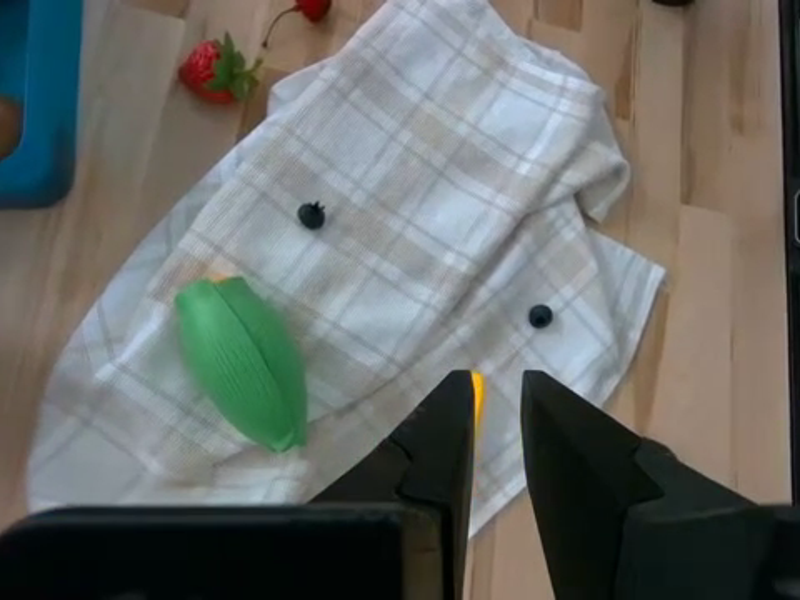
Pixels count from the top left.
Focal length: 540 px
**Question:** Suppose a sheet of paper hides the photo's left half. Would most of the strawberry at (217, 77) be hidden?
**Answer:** yes

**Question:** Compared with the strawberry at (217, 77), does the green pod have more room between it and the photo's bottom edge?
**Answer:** no

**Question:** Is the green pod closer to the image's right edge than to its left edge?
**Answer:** no

